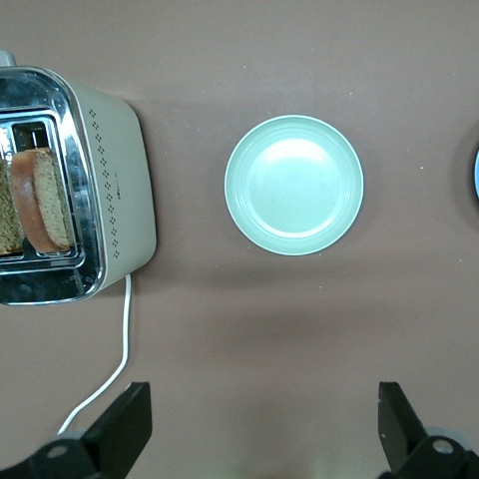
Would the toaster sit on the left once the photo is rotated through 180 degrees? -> No.
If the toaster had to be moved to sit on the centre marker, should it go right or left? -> Right.
